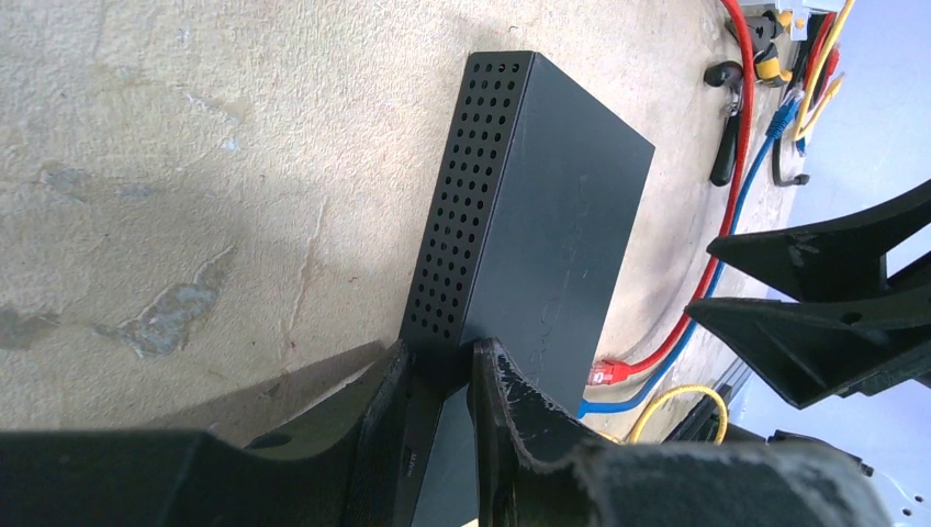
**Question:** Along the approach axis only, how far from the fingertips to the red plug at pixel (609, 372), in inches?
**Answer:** 2.5

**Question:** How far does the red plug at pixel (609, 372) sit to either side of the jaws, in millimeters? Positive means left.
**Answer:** -92

